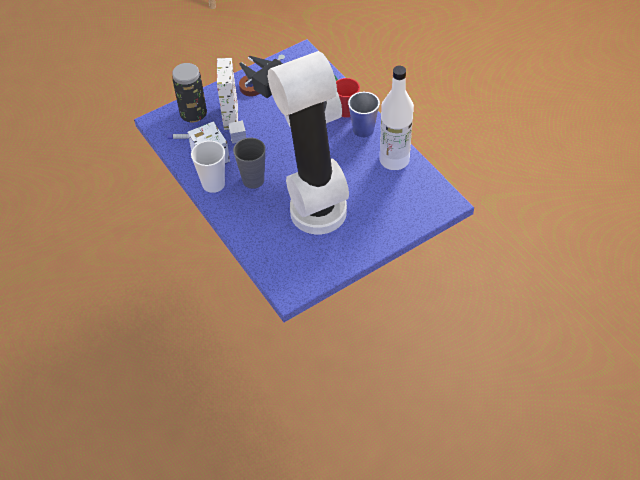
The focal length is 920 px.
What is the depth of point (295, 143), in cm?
202.9
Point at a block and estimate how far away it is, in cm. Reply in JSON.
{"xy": [237, 131], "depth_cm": 234.2}
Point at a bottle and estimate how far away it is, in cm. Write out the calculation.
Pixel: (396, 124)
Opposite edges: (381, 117), (412, 118)
Size in the image = √((412 − 381)² + (118 − 117)²) = 31 px
Actual size ≈ 7.6 cm
Distance from the camera = focal length × actual size / size in the image = 920 × 7.6 / 31 = 225.5 cm
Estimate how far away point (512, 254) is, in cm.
306.7
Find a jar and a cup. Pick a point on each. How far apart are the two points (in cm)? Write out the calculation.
Jar: pixel (189, 92), depth ≈ 232.4 cm
Cup: pixel (251, 161), depth ≈ 217.8 cm
Difference in the image plane ≈ 25.1 cm
Depth difference = 232.4 − 217.8 = 14.6 cm
Straight-line distance = √(difference in the image plane² + depth difference²) = √(25.1² + 14.6²) = 29.0 cm
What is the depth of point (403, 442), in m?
2.677
